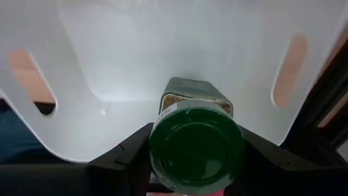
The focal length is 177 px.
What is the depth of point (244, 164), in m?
0.082
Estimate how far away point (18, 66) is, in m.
0.191
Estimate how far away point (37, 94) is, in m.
0.213
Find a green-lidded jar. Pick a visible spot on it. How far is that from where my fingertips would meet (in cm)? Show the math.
Where the fingertips would meet: pixel (192, 129), depth ~ 10.9 cm
Green-lidded jar: pixel (196, 144), depth ~ 7.4 cm
Ahead = object depth - fingertip depth = 7.4 - 10.9 = -3.5 cm
Right of the fingertips ~ -0.2 cm
Down from the fingertips ~ 0.1 cm
Distance = sqrt(ahead**2 + right**2 + down**2) = sqrt((-3.5)**2 + (-0.2)**2 + 0.1**2) = 3.5 cm
